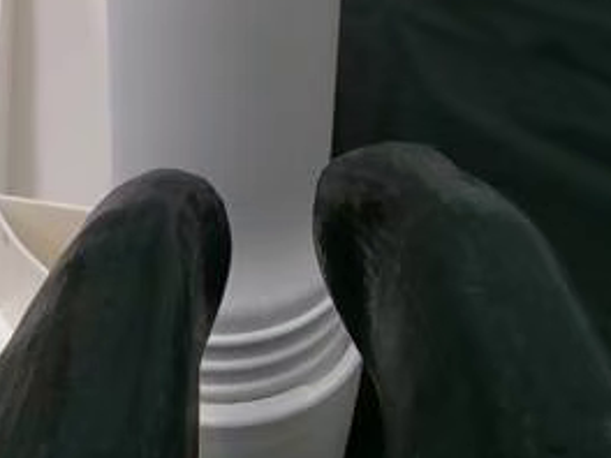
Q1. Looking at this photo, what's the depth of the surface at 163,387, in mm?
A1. The depth is 65 mm.

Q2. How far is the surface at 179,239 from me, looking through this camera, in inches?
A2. About 3.1 in from the camera.

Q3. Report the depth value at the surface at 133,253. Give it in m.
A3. About 0.075 m.

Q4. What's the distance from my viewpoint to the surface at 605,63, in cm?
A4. Roughly 32.7 cm from the viewpoint.

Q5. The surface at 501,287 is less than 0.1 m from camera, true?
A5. yes

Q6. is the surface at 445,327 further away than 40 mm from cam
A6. yes

